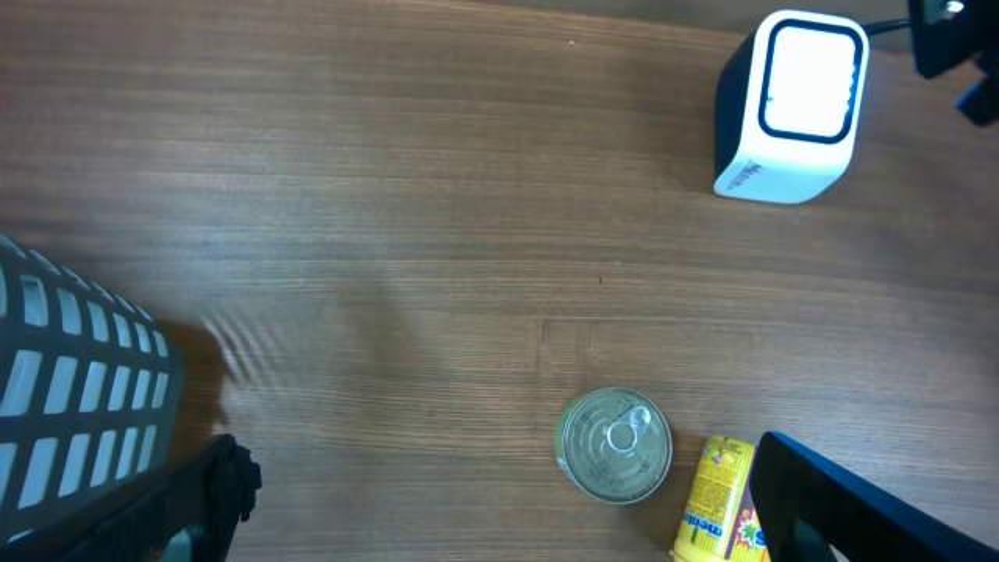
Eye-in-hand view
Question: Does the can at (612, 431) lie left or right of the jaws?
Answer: right

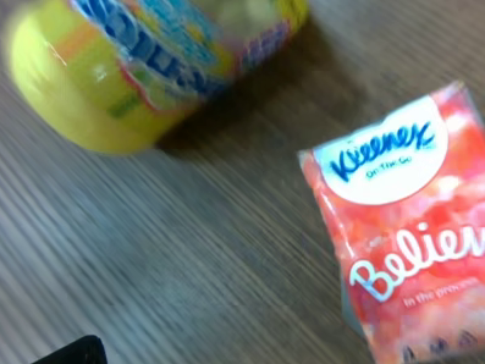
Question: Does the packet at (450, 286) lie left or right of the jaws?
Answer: right

